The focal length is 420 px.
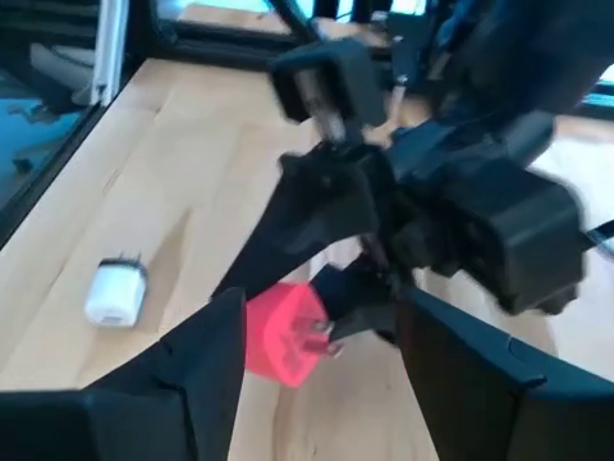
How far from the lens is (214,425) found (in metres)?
0.074

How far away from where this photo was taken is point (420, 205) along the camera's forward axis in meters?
0.193

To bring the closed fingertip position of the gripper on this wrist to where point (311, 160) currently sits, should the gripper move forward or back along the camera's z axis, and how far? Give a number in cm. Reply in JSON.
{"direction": "forward", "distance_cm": 7.9}

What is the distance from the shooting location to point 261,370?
165 mm

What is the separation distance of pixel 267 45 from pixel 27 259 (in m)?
0.369

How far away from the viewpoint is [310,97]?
0.580 ft

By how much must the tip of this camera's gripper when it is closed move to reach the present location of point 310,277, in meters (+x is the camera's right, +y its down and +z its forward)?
(-0.004, 0.016, 0.195)

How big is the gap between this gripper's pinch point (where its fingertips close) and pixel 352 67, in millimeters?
91

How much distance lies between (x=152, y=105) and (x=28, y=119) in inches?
38.10

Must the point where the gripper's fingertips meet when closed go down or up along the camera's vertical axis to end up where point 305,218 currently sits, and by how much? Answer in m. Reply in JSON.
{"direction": "up", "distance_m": 0.024}

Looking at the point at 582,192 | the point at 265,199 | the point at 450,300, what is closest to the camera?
the point at 450,300

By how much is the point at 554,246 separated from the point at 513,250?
0.018 meters

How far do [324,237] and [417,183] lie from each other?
5.1 centimetres

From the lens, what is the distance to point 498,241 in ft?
0.533

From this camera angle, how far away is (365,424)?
0.800 feet

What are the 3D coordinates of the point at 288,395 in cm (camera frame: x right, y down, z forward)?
(-1.1, 9.9, 25.0)

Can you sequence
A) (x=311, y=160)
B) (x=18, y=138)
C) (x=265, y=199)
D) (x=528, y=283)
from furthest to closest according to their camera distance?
(x=18, y=138) → (x=265, y=199) → (x=311, y=160) → (x=528, y=283)

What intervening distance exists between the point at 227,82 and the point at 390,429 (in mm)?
399

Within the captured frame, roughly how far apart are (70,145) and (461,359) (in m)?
0.405

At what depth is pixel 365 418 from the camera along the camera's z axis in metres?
0.246

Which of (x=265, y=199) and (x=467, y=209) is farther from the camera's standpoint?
(x=265, y=199)

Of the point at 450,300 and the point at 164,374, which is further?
the point at 450,300

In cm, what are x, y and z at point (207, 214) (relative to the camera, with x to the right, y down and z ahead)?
(-8.2, -1.3, 33.9)

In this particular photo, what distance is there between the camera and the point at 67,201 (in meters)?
0.331

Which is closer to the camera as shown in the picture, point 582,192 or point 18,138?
point 582,192

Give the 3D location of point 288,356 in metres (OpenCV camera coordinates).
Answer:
(-0.008, 0.050, 0.166)

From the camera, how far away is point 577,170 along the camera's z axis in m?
0.436
